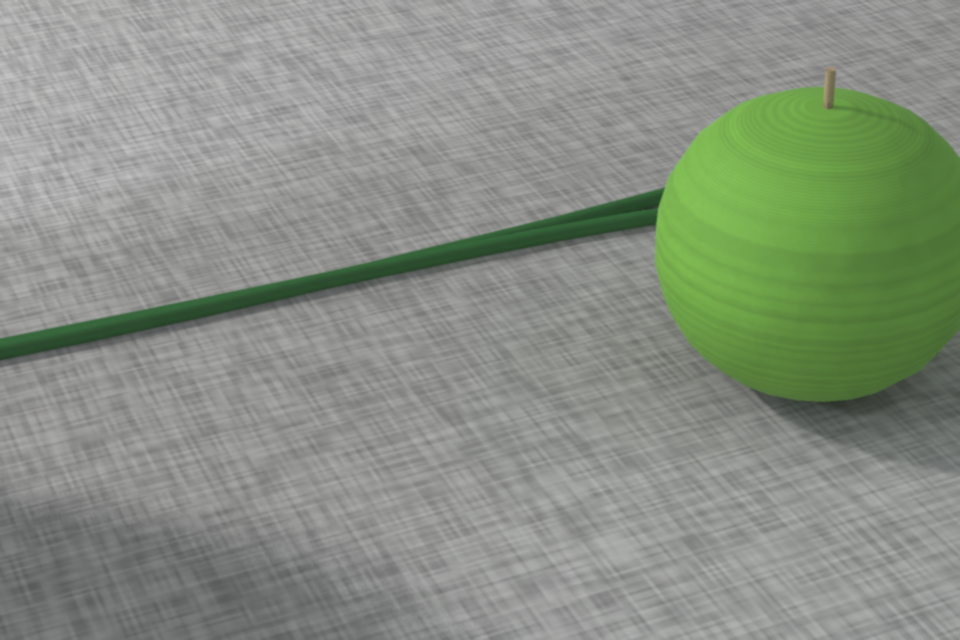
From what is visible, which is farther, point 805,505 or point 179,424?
point 179,424

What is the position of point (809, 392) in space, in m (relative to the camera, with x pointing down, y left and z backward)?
(0.018, -0.082, -0.507)

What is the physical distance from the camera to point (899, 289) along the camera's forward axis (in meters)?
0.487

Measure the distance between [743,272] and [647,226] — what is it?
125 mm

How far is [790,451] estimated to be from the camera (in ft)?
1.676

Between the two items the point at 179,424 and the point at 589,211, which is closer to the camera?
the point at 179,424

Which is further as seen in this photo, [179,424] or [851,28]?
[851,28]

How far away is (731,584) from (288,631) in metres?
0.101

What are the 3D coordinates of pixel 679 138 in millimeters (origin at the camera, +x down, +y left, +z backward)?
(-59, -65, -666)

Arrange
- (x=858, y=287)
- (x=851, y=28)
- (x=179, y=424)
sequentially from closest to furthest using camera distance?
(x=858, y=287), (x=179, y=424), (x=851, y=28)

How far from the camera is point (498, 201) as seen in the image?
0.629 meters

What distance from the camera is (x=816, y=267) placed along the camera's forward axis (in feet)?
1.587

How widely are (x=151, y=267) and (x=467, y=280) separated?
0.305 ft

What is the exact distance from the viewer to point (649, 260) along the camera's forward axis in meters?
0.596

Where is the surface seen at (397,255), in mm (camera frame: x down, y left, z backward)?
(-19, 24, -591)

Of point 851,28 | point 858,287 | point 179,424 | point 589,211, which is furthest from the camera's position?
point 851,28

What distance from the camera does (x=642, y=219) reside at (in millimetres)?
610

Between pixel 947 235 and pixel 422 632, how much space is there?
15.9 cm

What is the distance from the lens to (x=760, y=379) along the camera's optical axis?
20.01 inches

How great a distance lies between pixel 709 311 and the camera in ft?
1.645

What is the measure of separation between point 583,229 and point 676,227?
10.0cm

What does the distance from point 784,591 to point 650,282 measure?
0.143 m

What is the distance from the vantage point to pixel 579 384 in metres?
0.539
